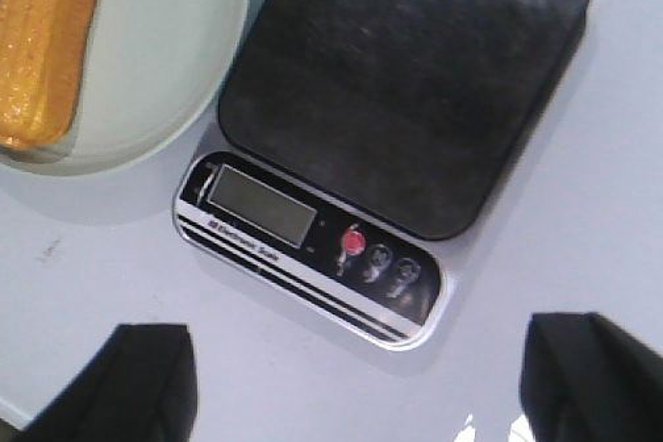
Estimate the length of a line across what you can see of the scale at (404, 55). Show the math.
Actual span ≈ 13.7 cm
Edges: (248, 35), (510, 164)
Span in the image = √((510 − 248)² + (164 − 35)²) = 292 px
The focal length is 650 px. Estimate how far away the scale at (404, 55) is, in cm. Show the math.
Distance = focal length × actual span / span in the image = 650 × 13.7 / 292 = 30.5 cm
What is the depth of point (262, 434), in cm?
34.1
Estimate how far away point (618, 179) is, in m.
0.312
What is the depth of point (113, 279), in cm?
36.2
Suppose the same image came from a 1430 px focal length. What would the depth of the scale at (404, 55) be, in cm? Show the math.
Distance = focal length × actual span / span in the image = 1430 × 13.7 / 292 = 67.1 cm
